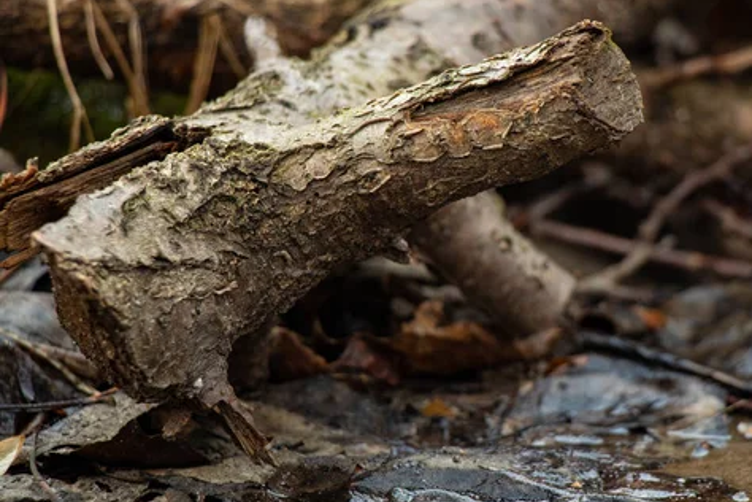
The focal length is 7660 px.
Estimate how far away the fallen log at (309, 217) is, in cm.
368.2
